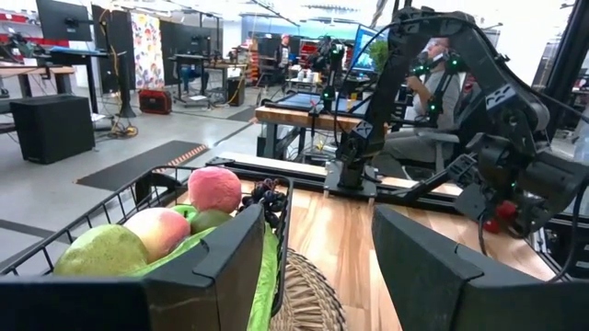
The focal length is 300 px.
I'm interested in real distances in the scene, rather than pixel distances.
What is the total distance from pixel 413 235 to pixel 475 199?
586mm

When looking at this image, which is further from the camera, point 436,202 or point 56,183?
point 56,183

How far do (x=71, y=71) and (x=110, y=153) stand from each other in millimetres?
1097

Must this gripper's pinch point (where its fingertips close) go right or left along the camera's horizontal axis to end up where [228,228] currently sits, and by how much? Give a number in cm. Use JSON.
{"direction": "left", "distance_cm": 2.9}

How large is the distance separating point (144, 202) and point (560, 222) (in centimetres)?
89.2

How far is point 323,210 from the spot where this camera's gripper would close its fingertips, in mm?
553

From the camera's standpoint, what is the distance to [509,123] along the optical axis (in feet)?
1.508

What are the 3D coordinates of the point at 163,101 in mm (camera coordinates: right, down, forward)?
(-2084, -1039, 4646)

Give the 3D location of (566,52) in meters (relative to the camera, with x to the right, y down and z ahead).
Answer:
(0.505, -0.215, 0.552)

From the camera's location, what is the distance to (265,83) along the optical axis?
5.421m

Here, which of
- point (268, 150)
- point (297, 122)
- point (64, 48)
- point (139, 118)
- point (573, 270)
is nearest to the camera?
point (573, 270)

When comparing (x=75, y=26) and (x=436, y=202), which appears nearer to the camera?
(x=436, y=202)

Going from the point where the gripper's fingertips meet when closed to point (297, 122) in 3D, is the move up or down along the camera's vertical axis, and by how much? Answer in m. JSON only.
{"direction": "up", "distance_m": 0.279}

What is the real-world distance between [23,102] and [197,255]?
136.95 inches

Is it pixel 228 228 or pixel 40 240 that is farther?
pixel 40 240

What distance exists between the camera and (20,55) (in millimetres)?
2972

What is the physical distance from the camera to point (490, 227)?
612 millimetres

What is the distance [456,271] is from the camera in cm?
6.0

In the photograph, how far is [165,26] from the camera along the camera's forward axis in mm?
5081

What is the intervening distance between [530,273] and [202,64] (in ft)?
17.857

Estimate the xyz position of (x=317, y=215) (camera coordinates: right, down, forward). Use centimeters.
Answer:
(4.4, 10.1, 63.1)

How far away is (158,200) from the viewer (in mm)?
598

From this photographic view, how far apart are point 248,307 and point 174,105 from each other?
5.720m

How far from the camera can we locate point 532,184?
18.45 inches

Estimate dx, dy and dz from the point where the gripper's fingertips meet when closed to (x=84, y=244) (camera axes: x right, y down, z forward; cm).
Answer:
(-20.5, 5.1, 16.1)

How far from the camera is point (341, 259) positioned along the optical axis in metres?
0.498

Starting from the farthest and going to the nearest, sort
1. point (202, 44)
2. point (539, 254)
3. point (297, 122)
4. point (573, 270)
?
1. point (202, 44)
2. point (297, 122)
3. point (573, 270)
4. point (539, 254)
